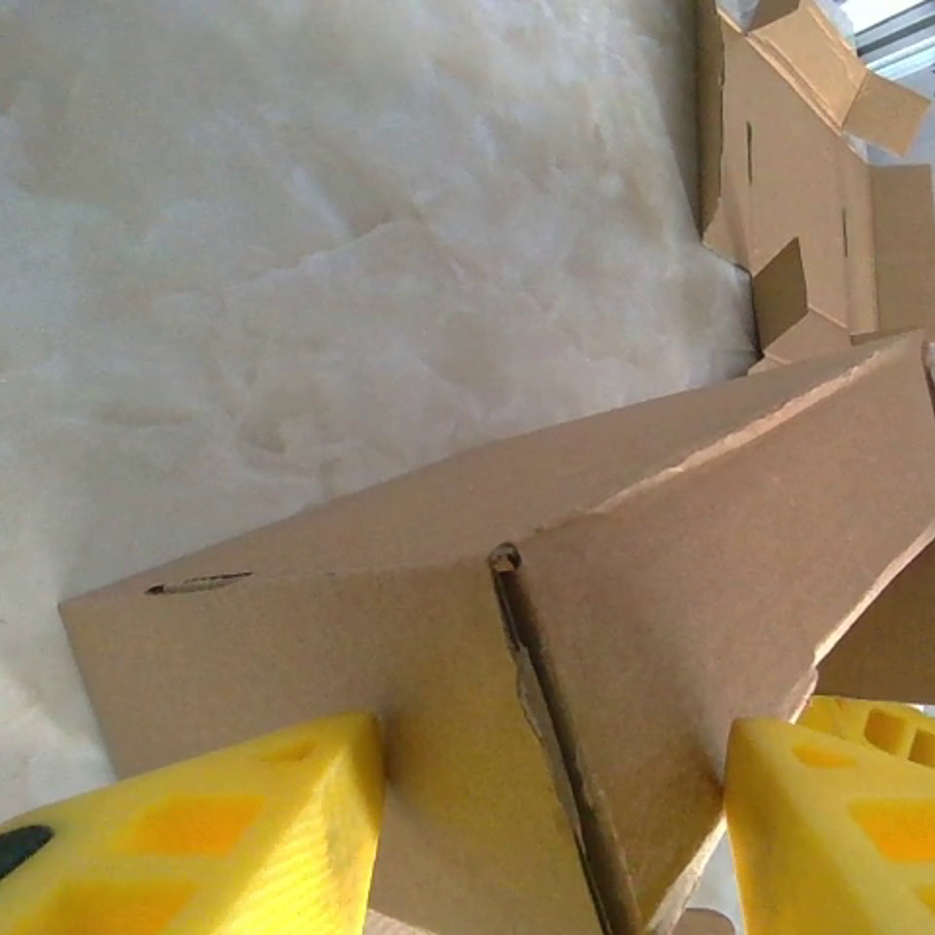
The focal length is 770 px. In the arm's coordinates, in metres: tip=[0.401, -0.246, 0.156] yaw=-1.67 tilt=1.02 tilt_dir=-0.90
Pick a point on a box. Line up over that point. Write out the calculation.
Box: pixel (554, 608)
Going straight down, the gripper lands at: (554, 753)
Error right in the picture: about -0.016 m
Error up in the picture: about 0.018 m
Picture right, in the arm's axes = (cos(yaw), sin(yaw)) = (cos(-1.67), sin(-1.67)) = (-0.099, -0.995)
Picture up, in the arm's axes = (-sin(yaw), cos(yaw)) = (0.995, -0.099)
Move = error right * picture right + error up * picture up = -0.016 * (-0.099, -0.995) + 0.018 * (0.995, -0.099) = (0.019, 0.014) m
Goal = tip + move = (0.401, -0.246) + (0.019, 0.014) = (0.420, -0.232) m
Length of the move = sqrt(0.019^2 + 0.014^2) = 0.024 m
Already lined up (within 0.02 m)? 0.024 >= 0.02, so no
